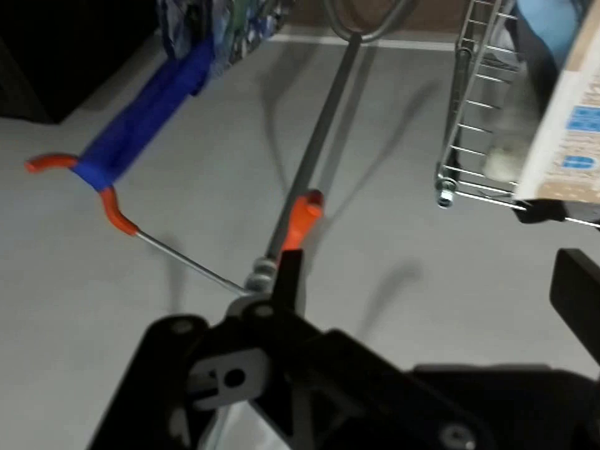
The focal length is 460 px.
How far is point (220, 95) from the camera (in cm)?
130.5
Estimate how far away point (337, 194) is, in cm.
101.5
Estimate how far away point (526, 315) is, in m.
0.803
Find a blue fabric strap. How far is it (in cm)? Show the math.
Position in the image: (178, 80)
Edges: (135, 98), (163, 124)
Span in pixels = √((163 − 135)² + (124 − 98)²) = 38 px
True span ≈ 4.8 cm
Distance = focal length × true span / span in pixels = 460 × 4.8 / 38 = 58.1 cm
